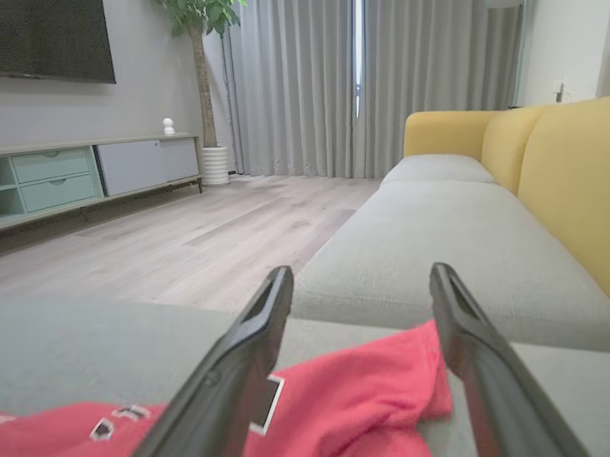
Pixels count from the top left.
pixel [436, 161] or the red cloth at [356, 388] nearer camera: The red cloth at [356, 388].
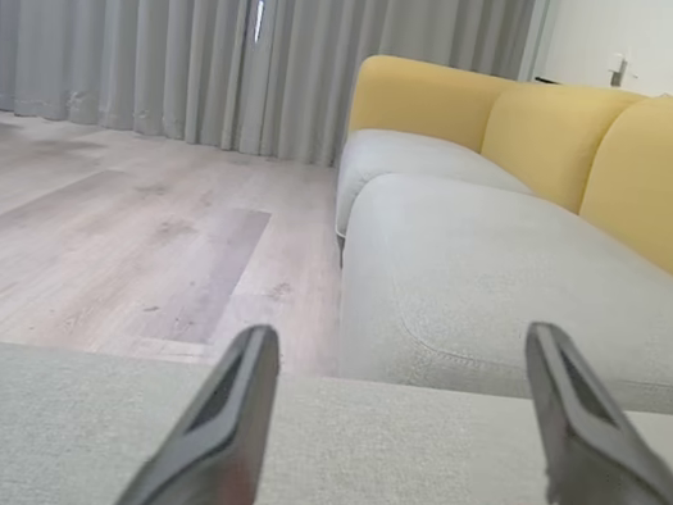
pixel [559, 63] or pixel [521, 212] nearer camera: Pixel [521, 212].
